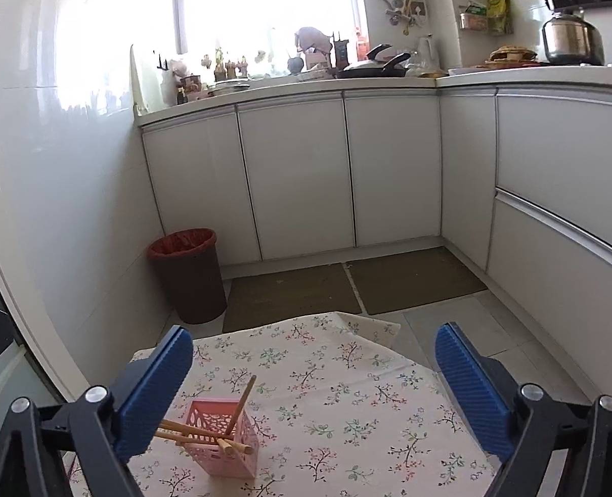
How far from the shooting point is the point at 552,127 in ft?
1.763

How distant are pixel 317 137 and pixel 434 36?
41.66 inches

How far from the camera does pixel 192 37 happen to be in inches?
56.73

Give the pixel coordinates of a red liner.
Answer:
(183, 242)

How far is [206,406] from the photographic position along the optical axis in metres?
0.352

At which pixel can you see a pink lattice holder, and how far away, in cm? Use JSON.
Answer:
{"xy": [234, 463], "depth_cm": 30.7}

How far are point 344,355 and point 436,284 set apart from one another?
74.8 cm

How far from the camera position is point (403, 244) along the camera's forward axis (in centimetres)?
135.8

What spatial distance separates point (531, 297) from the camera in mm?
736

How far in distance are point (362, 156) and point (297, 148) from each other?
0.255 metres

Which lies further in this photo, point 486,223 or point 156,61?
point 156,61

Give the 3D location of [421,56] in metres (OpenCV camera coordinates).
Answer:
(0.599, -1.005, 1.333)

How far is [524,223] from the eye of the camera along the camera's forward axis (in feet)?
2.419

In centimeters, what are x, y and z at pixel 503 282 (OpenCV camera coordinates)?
(65.3, 11.7, 88.4)

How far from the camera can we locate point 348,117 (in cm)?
109.7

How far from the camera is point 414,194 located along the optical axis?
1.242 metres

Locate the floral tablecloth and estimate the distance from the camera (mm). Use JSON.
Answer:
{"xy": [370, 414], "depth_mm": 408}

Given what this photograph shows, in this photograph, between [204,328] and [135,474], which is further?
[204,328]

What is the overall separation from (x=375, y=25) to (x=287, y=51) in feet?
1.730

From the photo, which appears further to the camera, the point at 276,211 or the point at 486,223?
the point at 276,211
